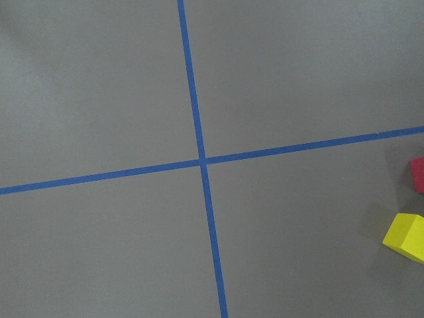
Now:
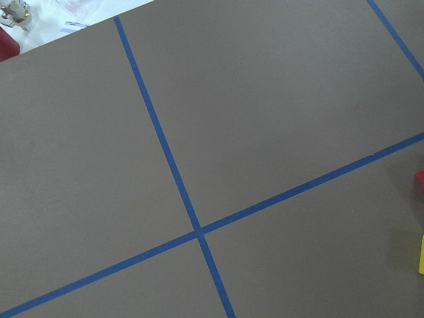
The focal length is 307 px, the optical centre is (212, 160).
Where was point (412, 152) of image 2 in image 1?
[414, 140]
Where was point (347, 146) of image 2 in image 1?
[357, 120]
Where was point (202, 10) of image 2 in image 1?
out of view
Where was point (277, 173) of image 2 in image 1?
[286, 128]
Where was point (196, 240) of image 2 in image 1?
[199, 167]
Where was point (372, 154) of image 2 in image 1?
[377, 133]
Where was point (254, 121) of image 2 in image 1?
[279, 74]
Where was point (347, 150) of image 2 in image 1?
[356, 123]
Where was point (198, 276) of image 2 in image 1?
[193, 198]
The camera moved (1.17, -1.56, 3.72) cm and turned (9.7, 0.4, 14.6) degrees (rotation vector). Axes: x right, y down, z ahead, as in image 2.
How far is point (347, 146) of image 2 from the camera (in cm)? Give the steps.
Same point in image 1: (357, 120)
Lens distortion: small
With the camera's turn undone = (357, 120) rotated by (-9.7, -0.4, -14.6) degrees = (344, 137)
Disparity in y = 137 − 146 = -9 px, too small to triangulate
Depth ≈ 44.6 cm
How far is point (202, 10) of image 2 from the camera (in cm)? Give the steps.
Same point in image 1: out of view, so can't triangulate
Depth ≈ 52.8 cm
